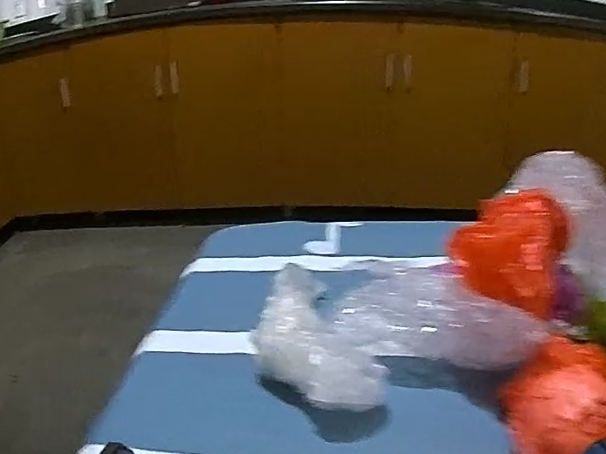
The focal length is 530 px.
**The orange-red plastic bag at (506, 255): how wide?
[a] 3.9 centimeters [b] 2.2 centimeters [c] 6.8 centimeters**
[c]

